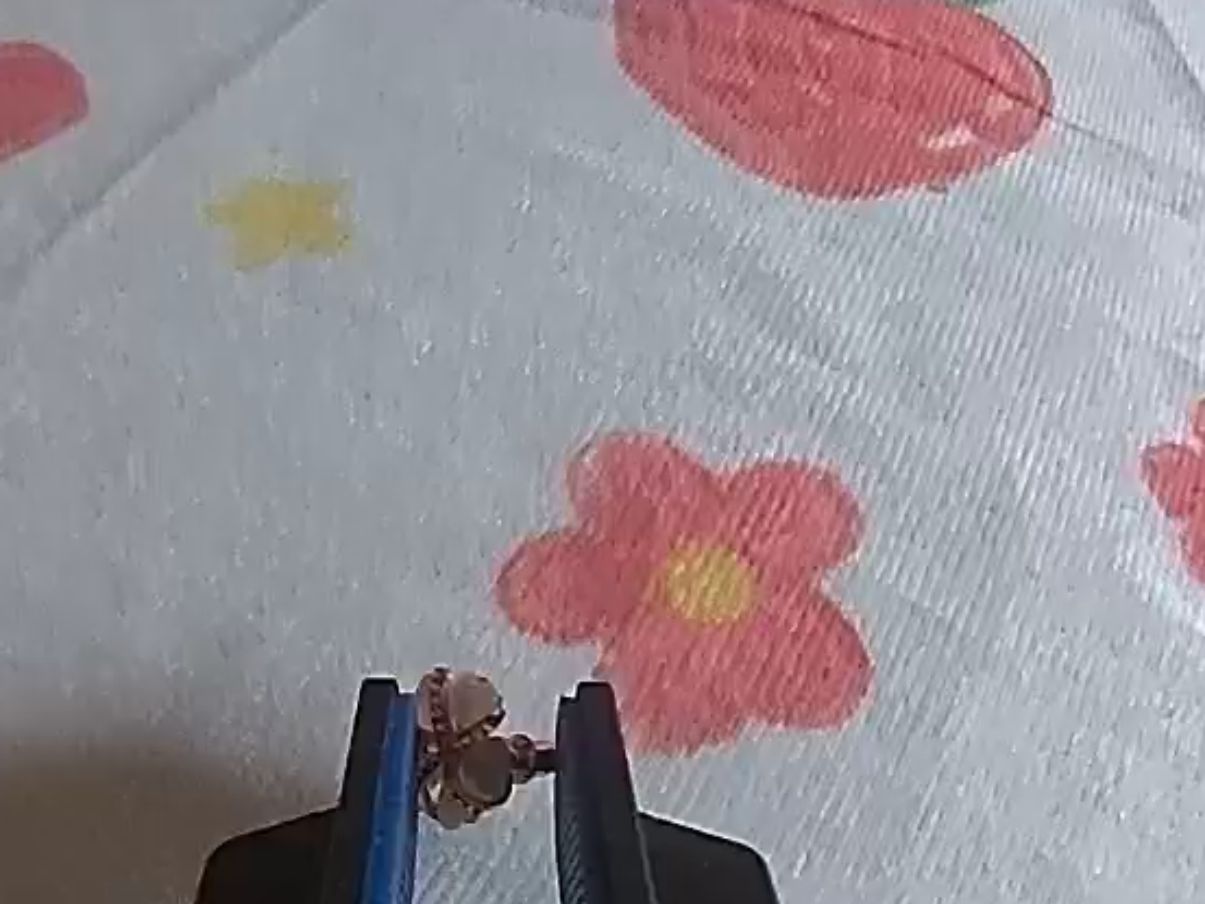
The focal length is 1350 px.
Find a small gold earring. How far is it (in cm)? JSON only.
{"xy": [473, 750], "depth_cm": 12.7}
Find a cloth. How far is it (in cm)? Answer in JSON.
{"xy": [713, 282], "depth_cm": 18.8}
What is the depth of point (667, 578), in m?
0.155
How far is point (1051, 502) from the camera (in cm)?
16.3
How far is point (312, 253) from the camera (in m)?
0.190
